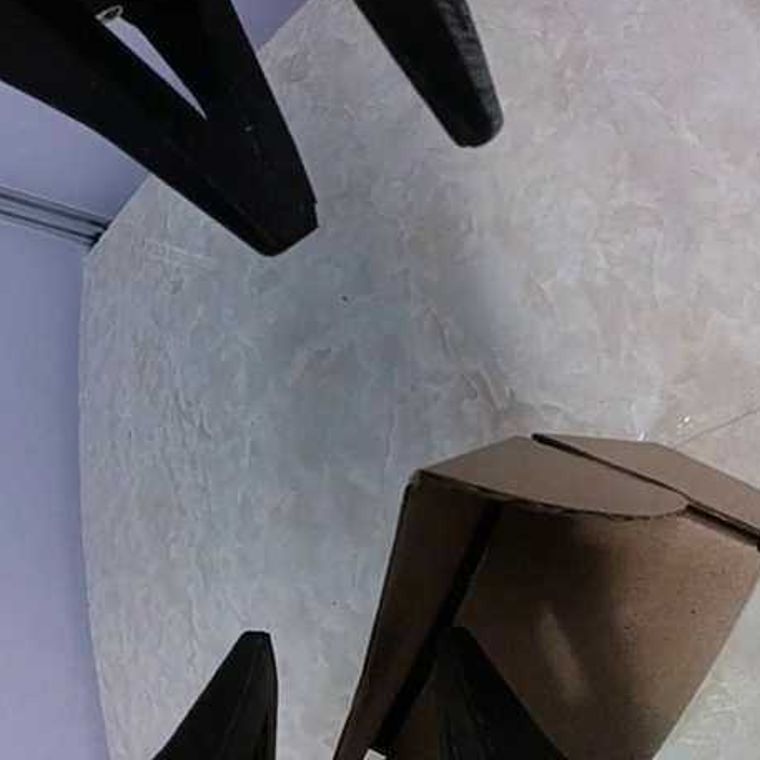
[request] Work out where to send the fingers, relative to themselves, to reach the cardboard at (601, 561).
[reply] 5.1 cm to the right / 0.2 cm up / 1.7 cm forward
